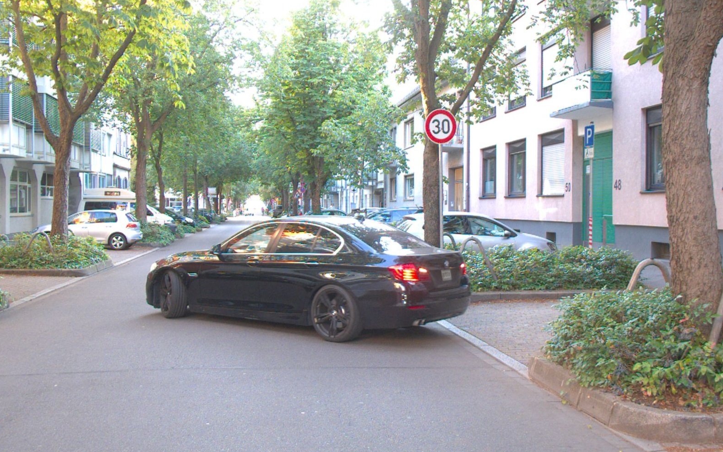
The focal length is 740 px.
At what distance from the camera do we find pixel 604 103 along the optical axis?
1909cm

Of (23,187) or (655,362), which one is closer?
(655,362)

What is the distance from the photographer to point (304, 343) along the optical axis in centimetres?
856

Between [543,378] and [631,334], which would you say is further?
[543,378]

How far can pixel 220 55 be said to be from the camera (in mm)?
31949

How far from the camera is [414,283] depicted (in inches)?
331

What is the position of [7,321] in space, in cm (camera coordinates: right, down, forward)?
(-509, 130, 1061)

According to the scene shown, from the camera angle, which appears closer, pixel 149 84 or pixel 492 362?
pixel 492 362

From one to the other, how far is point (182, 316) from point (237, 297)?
4.40 ft

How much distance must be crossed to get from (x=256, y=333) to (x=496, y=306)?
4430mm

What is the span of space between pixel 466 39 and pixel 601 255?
4.85 metres

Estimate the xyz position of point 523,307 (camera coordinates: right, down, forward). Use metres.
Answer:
(2.53, 1.22, 11.62)

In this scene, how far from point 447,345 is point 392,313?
77 cm

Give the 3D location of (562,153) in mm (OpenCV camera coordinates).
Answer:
(6204, -2137, 22806)

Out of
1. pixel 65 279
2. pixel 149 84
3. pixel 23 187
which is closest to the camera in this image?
pixel 65 279

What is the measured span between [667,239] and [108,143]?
45.3 m

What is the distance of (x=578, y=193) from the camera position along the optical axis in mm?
21739

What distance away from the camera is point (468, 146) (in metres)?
32.0

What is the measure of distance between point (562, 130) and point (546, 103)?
1419 mm

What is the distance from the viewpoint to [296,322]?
9.09m

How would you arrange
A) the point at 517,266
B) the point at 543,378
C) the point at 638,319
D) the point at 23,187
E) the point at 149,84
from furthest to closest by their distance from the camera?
the point at 23,187, the point at 149,84, the point at 517,266, the point at 543,378, the point at 638,319

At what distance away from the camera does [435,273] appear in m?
8.74

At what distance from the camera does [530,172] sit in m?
25.1
